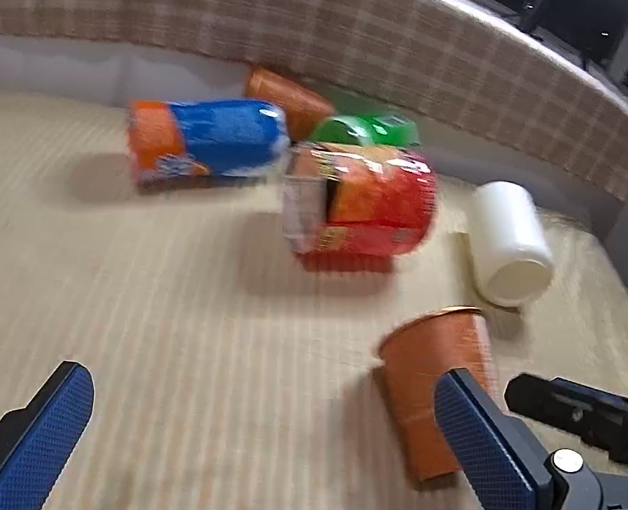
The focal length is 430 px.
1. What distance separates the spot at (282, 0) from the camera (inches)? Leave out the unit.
13.6
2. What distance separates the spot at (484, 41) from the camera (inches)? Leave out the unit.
14.9
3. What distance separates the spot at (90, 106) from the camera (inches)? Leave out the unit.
14.5
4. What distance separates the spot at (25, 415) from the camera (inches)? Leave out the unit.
2.8
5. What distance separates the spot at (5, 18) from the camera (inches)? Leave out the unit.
12.0
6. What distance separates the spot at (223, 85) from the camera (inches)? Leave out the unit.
15.9
